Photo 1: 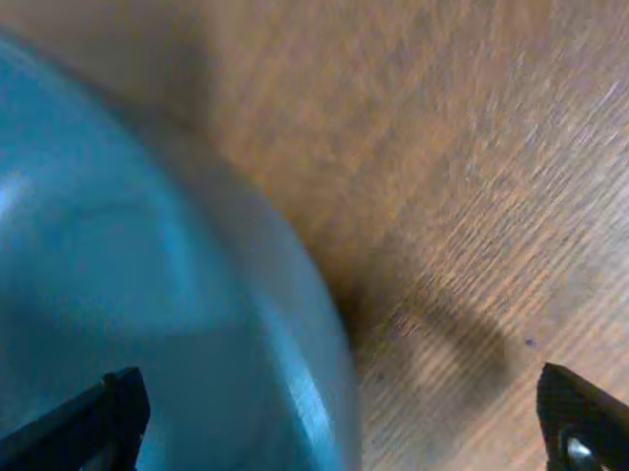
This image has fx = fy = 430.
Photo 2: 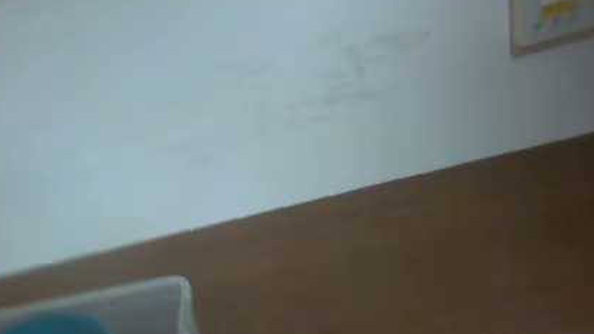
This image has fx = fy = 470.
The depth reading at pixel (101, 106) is 590 millimeters.
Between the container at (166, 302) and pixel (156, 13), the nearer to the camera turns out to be the container at (166, 302).
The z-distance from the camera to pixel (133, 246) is 637 millimeters.
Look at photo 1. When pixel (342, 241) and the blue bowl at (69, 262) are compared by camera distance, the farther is the blue bowl at (69, 262).
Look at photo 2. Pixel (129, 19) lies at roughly 556 millimeters from the camera.
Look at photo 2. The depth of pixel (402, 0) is 578 millimeters.
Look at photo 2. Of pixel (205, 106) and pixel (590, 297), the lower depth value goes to pixel (590, 297).
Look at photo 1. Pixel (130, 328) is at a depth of 138 millimeters.
